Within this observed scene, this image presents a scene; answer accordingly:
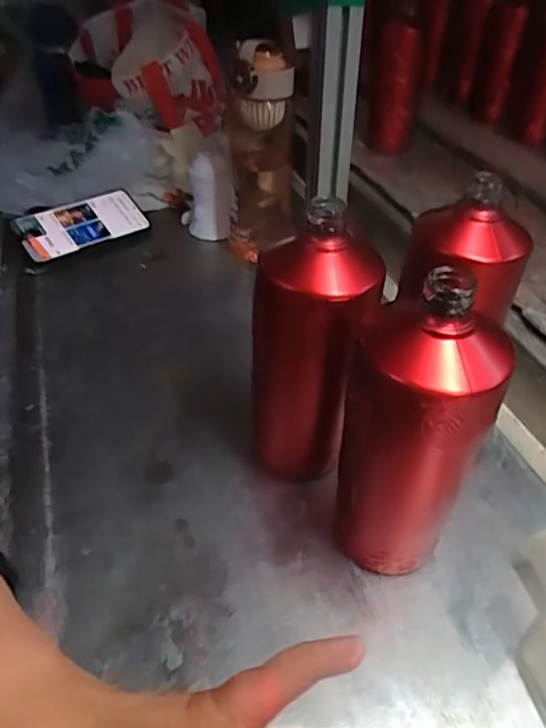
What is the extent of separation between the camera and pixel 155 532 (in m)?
0.401

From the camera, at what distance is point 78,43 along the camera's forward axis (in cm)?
70.8

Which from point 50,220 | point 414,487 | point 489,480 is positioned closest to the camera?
point 414,487

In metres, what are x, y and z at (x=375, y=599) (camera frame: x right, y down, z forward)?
(0.068, 0.156, 0.376)

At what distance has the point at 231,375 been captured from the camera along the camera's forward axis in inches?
20.08

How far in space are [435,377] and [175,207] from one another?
582 millimetres

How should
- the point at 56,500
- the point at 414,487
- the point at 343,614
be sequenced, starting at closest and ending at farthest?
the point at 414,487 < the point at 343,614 < the point at 56,500

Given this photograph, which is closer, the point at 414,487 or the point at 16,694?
the point at 16,694

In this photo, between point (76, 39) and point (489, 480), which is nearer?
point (489, 480)

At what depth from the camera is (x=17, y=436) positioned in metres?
0.461

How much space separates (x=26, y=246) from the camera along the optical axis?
25.64 inches

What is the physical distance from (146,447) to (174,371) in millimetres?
95

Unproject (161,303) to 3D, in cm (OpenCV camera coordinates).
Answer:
(-12.1, -6.5, 61.5)

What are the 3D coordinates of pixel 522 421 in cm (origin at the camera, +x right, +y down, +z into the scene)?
(23.3, 5.4, 53.0)

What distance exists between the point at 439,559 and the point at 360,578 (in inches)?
2.32

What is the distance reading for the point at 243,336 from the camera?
1.815 ft

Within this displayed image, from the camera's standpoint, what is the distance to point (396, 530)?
0.358 metres

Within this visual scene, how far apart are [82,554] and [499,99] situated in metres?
1.094

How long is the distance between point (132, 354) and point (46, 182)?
0.325m

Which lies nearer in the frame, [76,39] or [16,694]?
[16,694]

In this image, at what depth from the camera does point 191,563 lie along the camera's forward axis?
0.387 m

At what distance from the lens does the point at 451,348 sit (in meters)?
0.280

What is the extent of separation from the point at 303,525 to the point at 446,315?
0.205m
